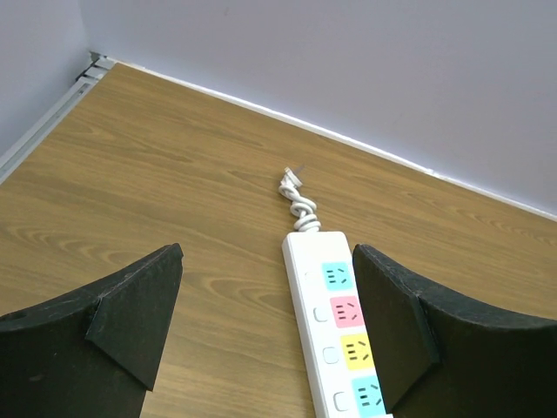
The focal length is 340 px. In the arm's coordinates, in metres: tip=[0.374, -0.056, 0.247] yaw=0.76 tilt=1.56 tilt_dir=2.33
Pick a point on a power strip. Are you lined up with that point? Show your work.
Power strip: pixel (318, 257)
Going straight down, the gripper lands at: (207, 376)
Gap right in the image ≈ 0.109 m
Gap up in the image ≈ 0.127 m
Image right, in the arm's axes = (cos(yaw), sin(yaw)) = (cos(0.76), sin(0.76)) = (0.725, 0.689)
Image up, in the arm's axes = (-sin(yaw), cos(yaw)) = (-0.689, 0.725)
Move = gap right * image right + gap up * image up = 0.109 * (0.725, 0.689) + 0.127 * (-0.689, 0.725) = (-0.008, 0.167) m
Goal = tip + move = (0.374, -0.056) + (-0.008, 0.167) = (0.366, 0.111) m
Length of the move = sqrt((-0.008)^2 + 0.167^2) = 0.167 m
Lined up (within 0.02 m)? 0.167 >= 0.02, so no
